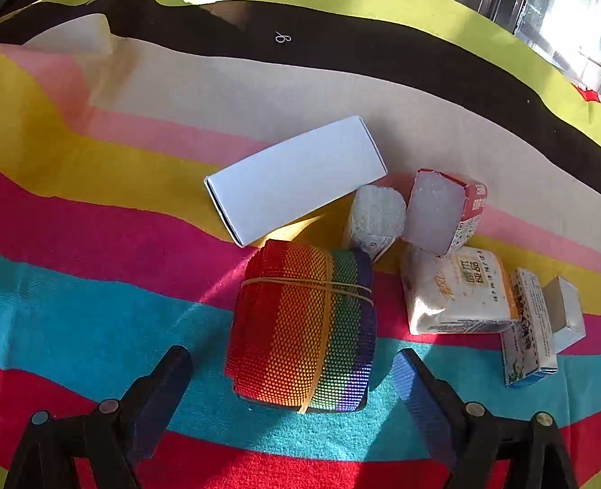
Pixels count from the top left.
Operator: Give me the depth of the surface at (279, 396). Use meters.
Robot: 0.094 m
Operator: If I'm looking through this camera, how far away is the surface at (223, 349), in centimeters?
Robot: 12.5 cm
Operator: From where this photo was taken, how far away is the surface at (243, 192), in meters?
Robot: 0.131 m
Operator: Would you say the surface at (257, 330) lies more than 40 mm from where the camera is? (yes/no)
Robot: yes
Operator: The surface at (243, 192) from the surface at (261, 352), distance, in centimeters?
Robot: 7.4 cm
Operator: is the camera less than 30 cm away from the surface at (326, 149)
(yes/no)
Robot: yes
